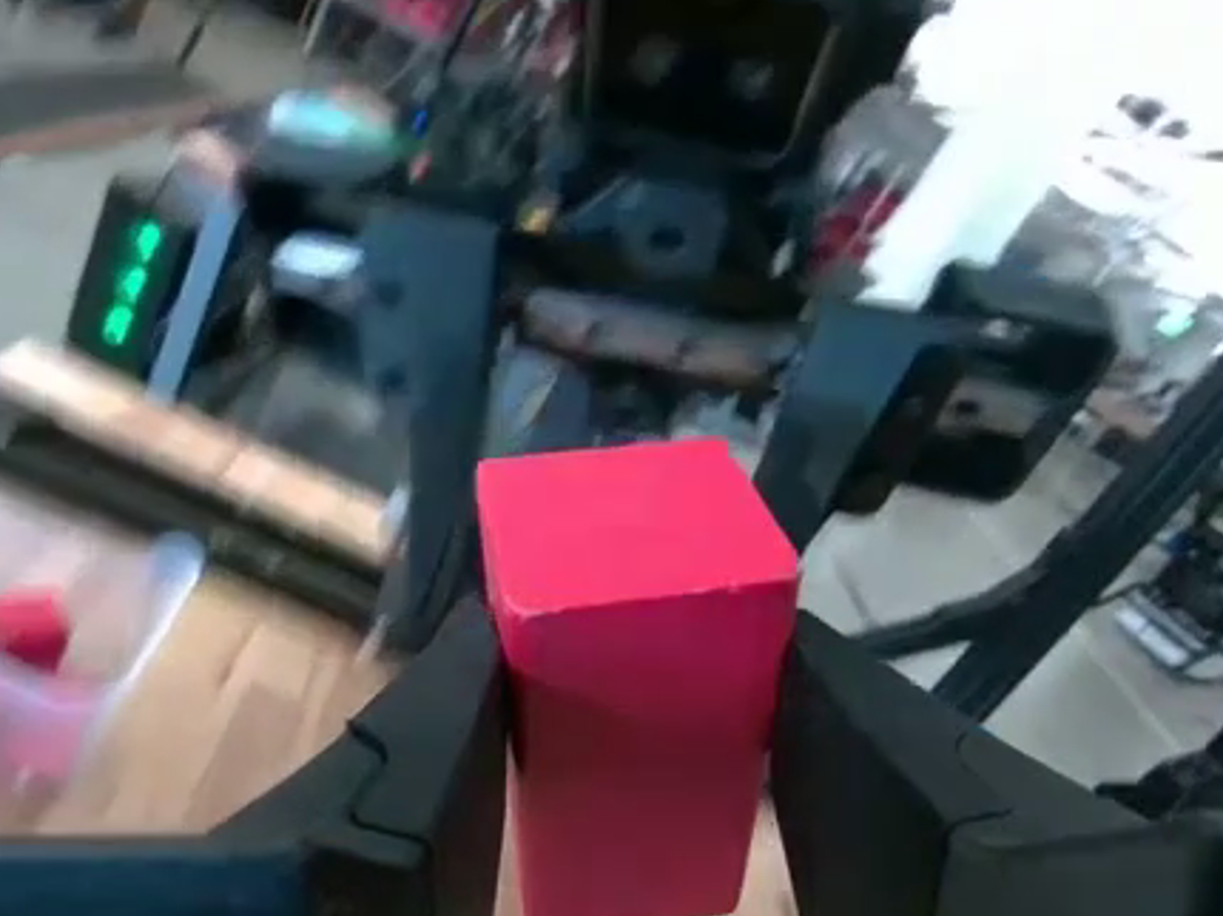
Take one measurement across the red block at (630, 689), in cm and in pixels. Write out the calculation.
Real size ≈ 2.7 cm
Edges: (516, 702), (779, 674)
Size in pixels = √((779 - 516)² + (702 - 674)²) = 264 px
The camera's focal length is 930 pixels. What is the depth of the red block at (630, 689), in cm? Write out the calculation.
Distance = focal length · real size / size in pixels = 930 · 2.7 / 264 = 9.5 cm
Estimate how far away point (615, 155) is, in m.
0.199
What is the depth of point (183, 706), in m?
0.524
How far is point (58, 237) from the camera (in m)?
3.082
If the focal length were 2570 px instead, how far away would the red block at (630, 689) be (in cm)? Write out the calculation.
Distance = focal length · real size / size in pixels = 2570 · 2.7 / 264 = 26.3 cm
